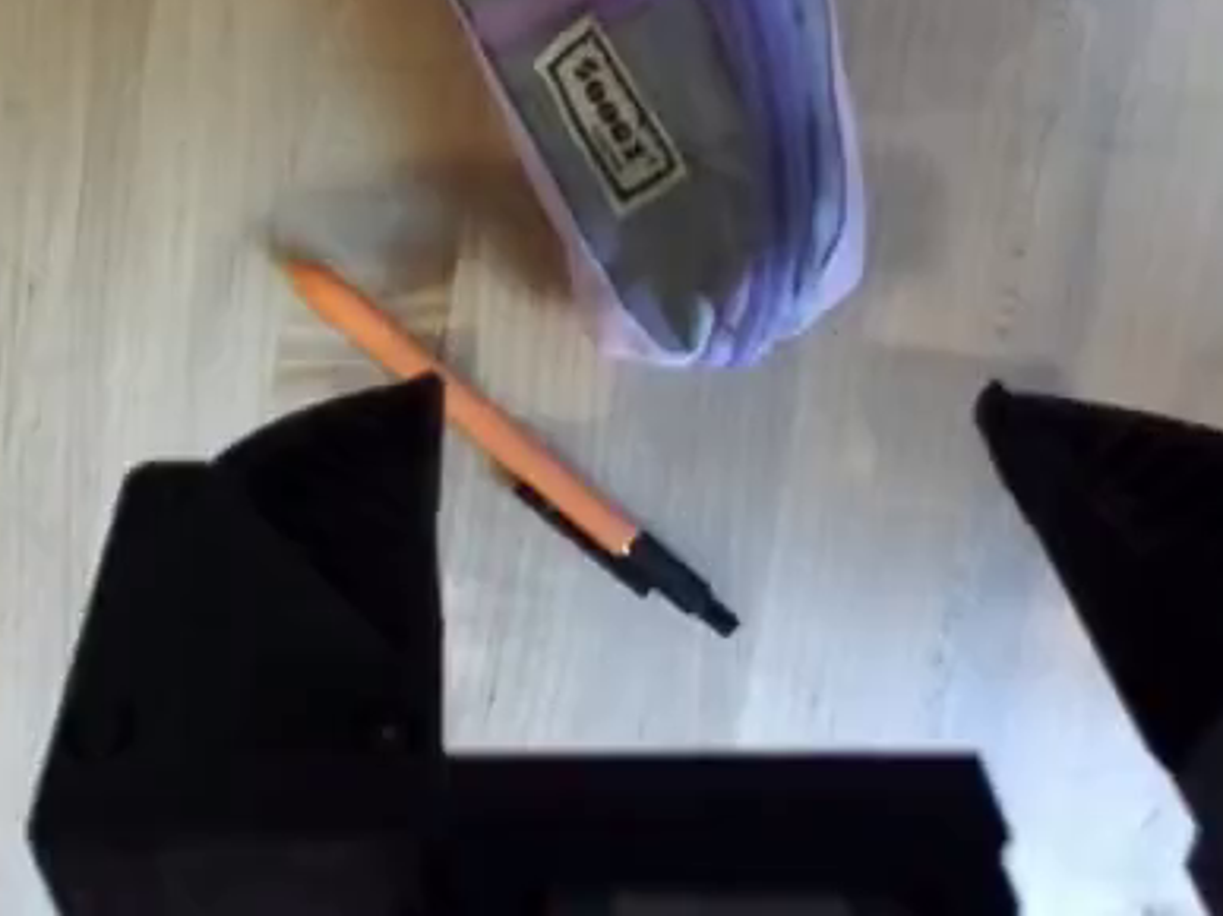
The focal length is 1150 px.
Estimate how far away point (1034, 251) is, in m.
0.288
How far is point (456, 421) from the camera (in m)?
0.303
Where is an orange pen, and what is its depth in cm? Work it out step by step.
Location: (589, 519)
Edge pixels: (285, 264), (725, 634)
Span in the image = √((725 - 285)² + (634 - 264)²) = 575 px
Actual span ≈ 15.2 cm
Depth = focal length · actual span / span in the image = 1150 · 15.2 / 575 = 30.4 cm
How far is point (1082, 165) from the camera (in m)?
0.285
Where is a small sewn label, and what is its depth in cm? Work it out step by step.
Location: (608, 115)
Edge pixels: (561, 34), (656, 198)
Span in the image = √((656 - 561)² + (198 - 34)²) = 190 px
Actual span ≈ 4.0 cm
Depth = focal length · actual span / span in the image = 1150 · 4.0 / 190 = 24.2 cm
